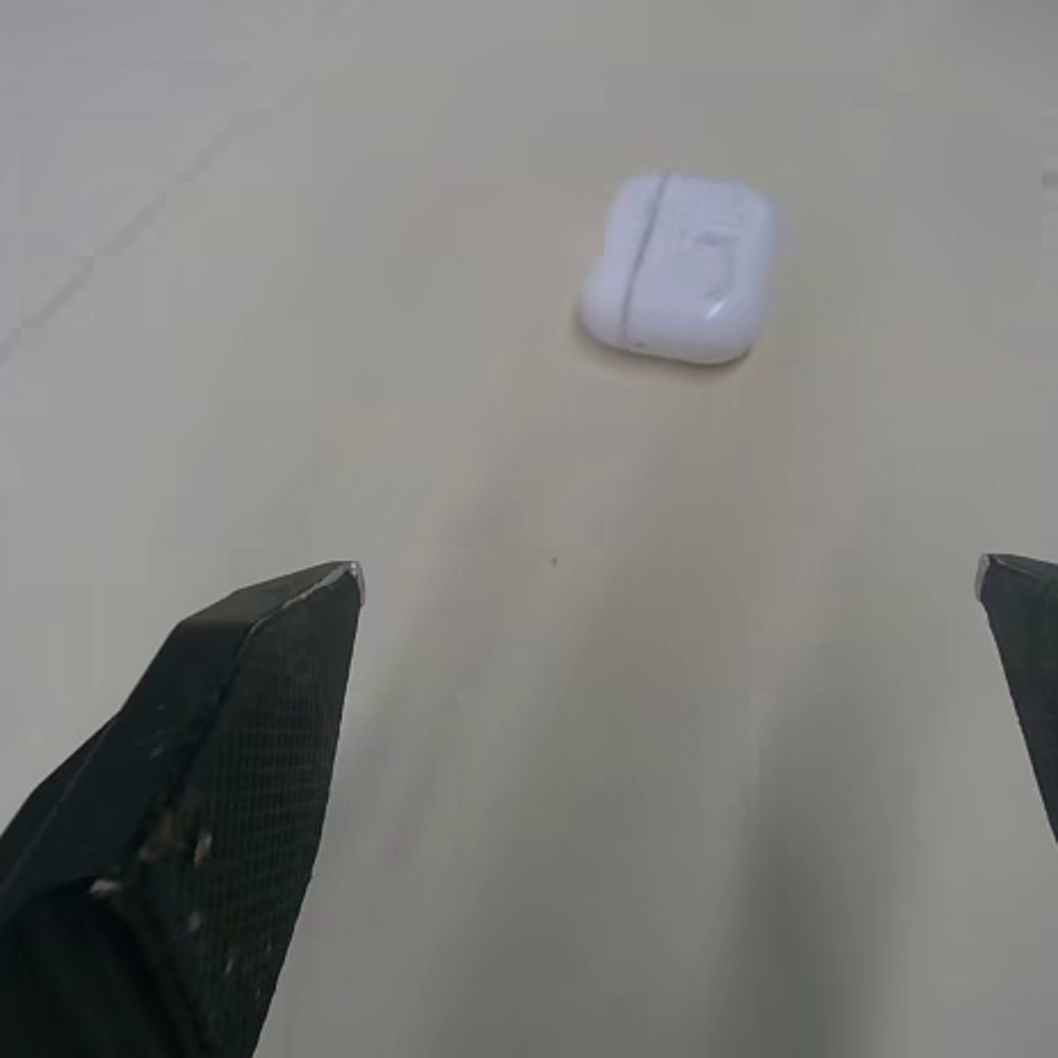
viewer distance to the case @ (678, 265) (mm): 218
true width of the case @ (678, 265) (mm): 42
